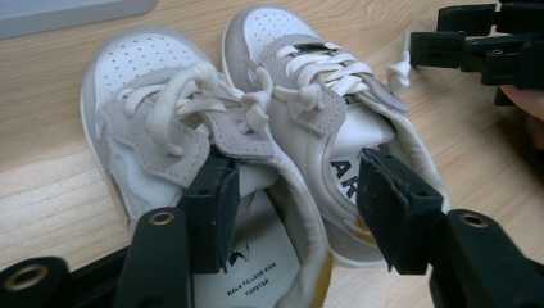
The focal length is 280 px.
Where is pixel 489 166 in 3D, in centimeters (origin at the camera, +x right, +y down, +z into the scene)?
(16.4, 0.9, 20.9)

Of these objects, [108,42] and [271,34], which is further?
[271,34]

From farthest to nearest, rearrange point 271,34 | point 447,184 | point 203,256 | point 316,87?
point 447,184 → point 271,34 → point 316,87 → point 203,256

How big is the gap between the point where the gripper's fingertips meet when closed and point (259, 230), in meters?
0.03

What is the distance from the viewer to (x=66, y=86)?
0.503 feet

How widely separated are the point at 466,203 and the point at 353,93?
132 mm

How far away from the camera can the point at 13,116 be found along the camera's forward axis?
0.14 meters

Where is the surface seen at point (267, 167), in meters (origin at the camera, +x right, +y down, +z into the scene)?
(-0.002, 0.004, 0.094)

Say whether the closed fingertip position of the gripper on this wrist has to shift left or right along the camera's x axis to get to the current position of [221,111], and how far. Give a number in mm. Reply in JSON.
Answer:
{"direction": "left", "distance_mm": 26}

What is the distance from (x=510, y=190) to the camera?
205mm

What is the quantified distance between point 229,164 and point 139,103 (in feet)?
0.17

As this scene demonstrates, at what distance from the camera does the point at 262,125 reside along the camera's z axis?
0.09 m

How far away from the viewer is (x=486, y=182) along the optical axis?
0.20 metres

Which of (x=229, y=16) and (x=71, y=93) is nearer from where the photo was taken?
(x=71, y=93)

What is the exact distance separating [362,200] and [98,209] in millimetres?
123

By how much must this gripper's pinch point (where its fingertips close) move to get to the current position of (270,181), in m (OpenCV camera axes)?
(-0.010, 0.002, -0.018)

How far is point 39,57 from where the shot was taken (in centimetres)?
15.6

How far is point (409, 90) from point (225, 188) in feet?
0.64

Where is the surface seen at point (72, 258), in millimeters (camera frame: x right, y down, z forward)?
(-91, 47, 125)

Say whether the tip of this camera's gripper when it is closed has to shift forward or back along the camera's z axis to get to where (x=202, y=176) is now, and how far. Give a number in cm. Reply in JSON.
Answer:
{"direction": "back", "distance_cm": 3.7}

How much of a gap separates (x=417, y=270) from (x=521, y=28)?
235 mm

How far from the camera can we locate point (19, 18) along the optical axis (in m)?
0.15

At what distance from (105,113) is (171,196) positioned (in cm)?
5.5

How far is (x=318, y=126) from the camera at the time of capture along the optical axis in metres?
0.11

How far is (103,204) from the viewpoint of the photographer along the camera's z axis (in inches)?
5.37

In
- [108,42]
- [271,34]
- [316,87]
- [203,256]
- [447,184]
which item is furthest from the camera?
[447,184]

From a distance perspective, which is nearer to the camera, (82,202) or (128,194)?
(128,194)
